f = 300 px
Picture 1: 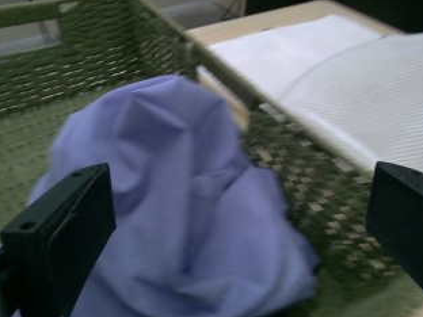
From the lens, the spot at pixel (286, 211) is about 24.4 centimeters away.
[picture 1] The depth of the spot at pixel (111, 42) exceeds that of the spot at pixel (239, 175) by 15.0 centimeters.
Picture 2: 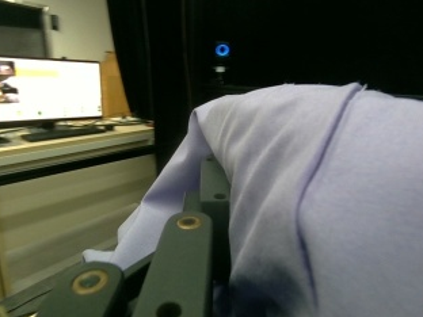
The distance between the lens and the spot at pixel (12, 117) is 159.8 centimeters.
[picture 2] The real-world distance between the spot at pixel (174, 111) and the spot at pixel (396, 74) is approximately 101.9 centimeters.
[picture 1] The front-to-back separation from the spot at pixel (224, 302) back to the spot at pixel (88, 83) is 20.5 centimeters.
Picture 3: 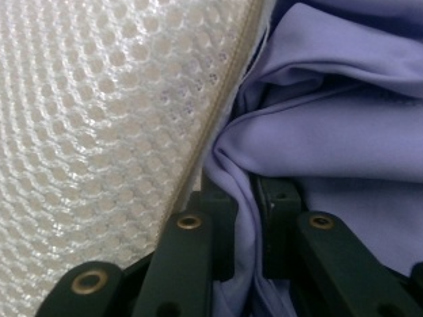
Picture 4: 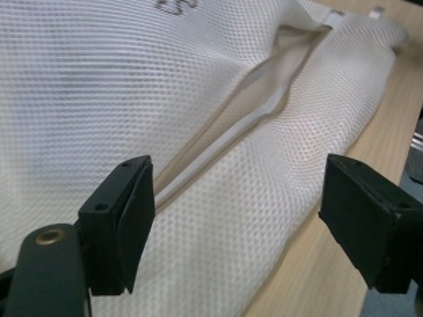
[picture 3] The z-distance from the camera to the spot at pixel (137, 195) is 8.8 centimeters.
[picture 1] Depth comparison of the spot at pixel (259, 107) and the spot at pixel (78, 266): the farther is the spot at pixel (259, 107).
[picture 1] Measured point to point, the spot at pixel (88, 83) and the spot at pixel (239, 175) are 26.3 centimeters apart.
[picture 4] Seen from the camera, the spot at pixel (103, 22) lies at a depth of 20.7 centimeters.
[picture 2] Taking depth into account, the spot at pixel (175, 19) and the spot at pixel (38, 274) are 151.7 centimeters apart.
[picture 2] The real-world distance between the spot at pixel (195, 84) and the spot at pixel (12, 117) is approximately 102.0 centimeters.
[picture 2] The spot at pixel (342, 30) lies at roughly 120.5 centimeters from the camera.
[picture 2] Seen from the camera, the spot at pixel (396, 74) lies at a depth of 113.0 centimeters.
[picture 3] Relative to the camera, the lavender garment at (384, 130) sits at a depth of 7.5 centimeters.
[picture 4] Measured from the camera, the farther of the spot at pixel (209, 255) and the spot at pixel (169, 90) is the spot at pixel (169, 90).
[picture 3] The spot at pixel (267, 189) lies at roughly 8.0 centimeters from the camera.
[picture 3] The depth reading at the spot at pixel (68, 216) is 9.1 centimeters.
